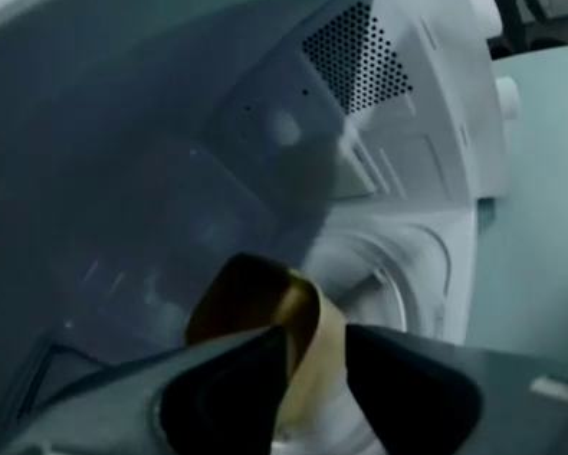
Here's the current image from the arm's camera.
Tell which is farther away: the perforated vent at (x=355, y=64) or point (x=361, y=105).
point (x=361, y=105)

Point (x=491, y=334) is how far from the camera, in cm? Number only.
10.9

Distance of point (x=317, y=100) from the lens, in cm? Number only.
14.1

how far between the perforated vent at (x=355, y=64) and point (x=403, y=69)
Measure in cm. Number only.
2.8

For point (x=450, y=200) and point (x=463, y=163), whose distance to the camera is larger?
point (x=450, y=200)

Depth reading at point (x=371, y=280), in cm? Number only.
16.9

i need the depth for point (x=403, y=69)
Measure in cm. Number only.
9.3

